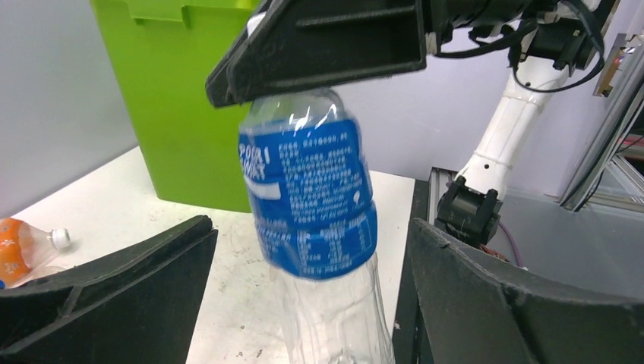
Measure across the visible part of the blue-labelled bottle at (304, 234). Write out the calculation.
Physical size ~ 5.6 cm
Edges: (261, 244), (376, 220)
Apparent size = sqrt((376 - 261)**2 + (244 - 220)**2) = 117 px
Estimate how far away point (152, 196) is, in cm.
67.4
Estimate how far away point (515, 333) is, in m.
0.066
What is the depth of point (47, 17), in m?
0.594
